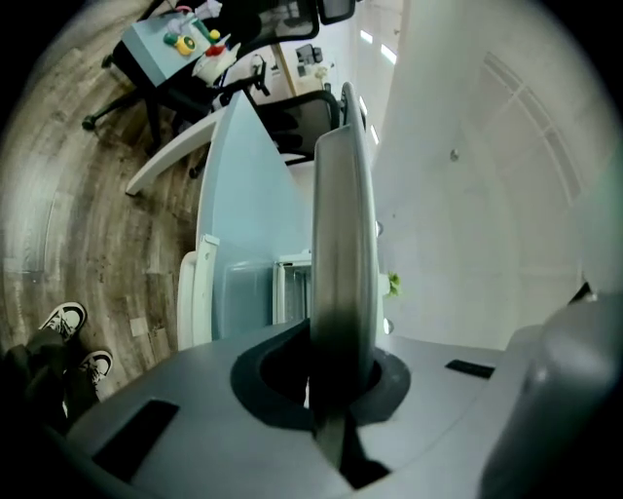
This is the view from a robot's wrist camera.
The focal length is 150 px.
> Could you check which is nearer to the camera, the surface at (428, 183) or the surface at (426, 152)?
the surface at (426, 152)
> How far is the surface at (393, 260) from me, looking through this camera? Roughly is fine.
505 cm
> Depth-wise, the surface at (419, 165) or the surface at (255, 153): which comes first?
the surface at (255, 153)
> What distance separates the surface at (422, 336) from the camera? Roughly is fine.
316 cm
